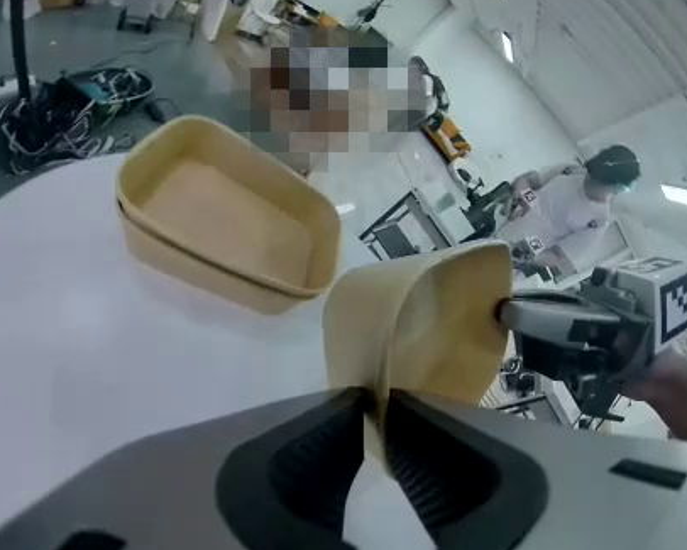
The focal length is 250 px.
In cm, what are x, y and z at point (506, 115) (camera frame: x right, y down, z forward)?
(333.8, -336.1, 418.0)

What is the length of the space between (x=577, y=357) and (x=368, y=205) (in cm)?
207.3

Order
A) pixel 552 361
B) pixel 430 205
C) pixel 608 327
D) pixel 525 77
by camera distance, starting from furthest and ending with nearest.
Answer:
pixel 525 77 → pixel 430 205 → pixel 552 361 → pixel 608 327

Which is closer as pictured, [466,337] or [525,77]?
[466,337]

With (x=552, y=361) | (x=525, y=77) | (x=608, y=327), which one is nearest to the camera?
(x=608, y=327)

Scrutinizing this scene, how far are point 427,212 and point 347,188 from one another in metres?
1.135

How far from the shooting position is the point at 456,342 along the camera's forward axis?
7.37 inches

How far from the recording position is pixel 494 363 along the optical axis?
175mm

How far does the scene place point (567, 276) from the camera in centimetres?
449.2

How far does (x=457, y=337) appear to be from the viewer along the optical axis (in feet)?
0.615

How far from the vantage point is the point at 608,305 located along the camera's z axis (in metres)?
0.156

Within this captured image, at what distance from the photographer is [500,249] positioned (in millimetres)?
173

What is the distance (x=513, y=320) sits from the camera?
17.6 centimetres

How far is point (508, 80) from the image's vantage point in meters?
3.844

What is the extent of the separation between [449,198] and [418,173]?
275.5cm

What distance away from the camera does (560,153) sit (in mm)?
3830

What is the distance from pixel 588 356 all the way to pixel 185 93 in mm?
1822

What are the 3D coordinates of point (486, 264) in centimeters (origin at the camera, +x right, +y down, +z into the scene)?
(10.7, -0.8, 17.4)

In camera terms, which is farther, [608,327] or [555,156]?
[555,156]

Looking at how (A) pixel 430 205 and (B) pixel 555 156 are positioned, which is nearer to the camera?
(A) pixel 430 205

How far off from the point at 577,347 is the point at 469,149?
235.74 inches

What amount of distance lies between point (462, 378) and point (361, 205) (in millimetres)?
1990

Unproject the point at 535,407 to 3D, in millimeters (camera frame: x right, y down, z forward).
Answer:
(988, 707, 1040)
